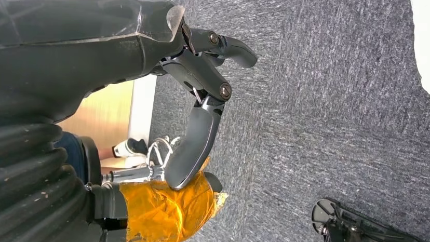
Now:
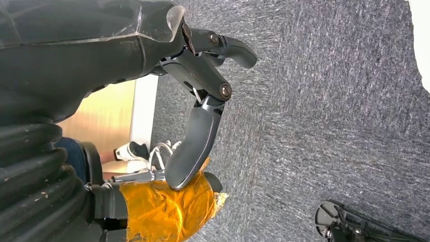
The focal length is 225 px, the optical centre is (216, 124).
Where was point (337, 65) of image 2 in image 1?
[337, 64]
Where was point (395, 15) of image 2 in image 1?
[397, 14]
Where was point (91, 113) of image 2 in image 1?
[90, 107]
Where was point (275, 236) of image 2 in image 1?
[272, 232]
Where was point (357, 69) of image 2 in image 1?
[356, 68]
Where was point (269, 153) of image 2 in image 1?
[267, 150]
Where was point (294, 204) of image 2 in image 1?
[291, 201]
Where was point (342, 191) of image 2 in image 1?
[339, 189]
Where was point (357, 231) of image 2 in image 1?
[352, 228]
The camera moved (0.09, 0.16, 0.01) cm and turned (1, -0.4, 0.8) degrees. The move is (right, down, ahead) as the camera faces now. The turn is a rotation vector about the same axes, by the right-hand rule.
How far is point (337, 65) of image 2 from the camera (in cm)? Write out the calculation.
Same point in image 1: (337, 64)
Lens distortion: small
Without the rotation = (337, 64) rotated by (-1, 0.4, -0.8) degrees = (338, 66)
Parallax in x = 338 - 337 = 1 px, too small to triangulate
Depth ≈ 55.3 cm
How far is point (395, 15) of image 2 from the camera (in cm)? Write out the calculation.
Same point in image 1: (397, 14)
Lens distortion: small
Without the rotation = (397, 14) rotated by (-1, 0.4, -0.8) degrees = (397, 16)
Parallax in x = 397 - 395 = 2 px, too small to triangulate
Depth ≈ 46.7 cm
